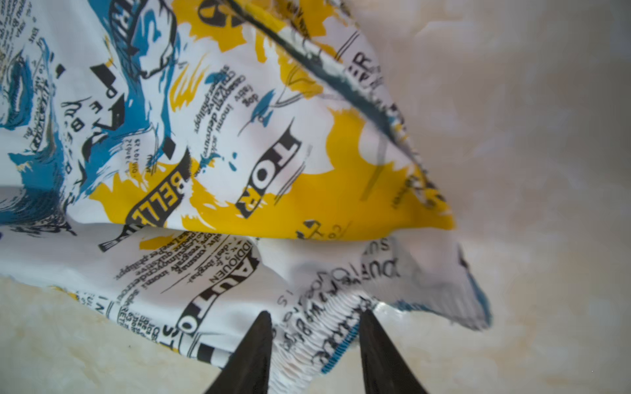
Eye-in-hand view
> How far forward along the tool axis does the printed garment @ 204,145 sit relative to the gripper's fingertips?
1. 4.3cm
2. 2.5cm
1.
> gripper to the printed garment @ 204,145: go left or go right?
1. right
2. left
2.
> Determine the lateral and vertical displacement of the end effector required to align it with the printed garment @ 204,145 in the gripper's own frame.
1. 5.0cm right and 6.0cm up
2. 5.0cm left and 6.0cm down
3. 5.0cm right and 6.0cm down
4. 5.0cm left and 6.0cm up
4.
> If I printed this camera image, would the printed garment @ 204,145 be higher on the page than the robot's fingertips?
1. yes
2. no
1.
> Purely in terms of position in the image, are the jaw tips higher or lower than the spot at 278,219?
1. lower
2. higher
1.
